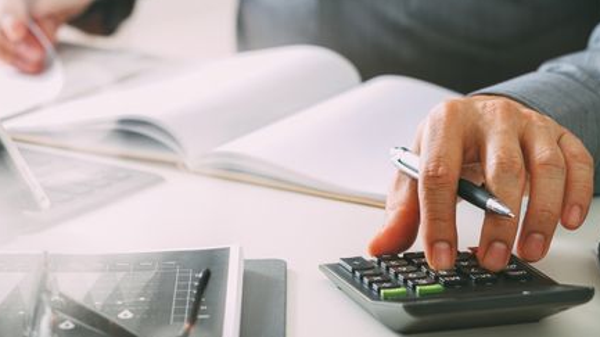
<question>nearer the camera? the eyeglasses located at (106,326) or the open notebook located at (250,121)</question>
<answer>The eyeglasses.</answer>
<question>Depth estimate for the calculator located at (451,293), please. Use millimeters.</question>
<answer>Approx. 699 millimeters.</answer>
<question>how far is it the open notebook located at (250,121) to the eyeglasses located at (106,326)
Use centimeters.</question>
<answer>Approx. 39.3 centimeters.</answer>
